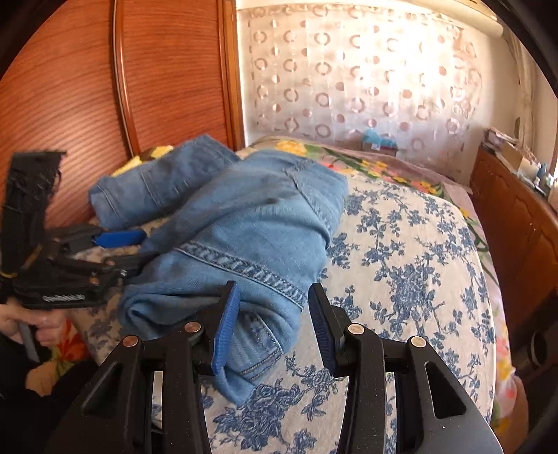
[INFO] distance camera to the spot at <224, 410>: 0.12m
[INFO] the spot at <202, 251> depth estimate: 0.14m
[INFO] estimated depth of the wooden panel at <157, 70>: 0.65m
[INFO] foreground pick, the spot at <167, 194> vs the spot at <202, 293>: the spot at <202, 293>
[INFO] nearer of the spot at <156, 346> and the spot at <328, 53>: the spot at <156, 346>
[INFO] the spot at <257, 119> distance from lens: 2.08m
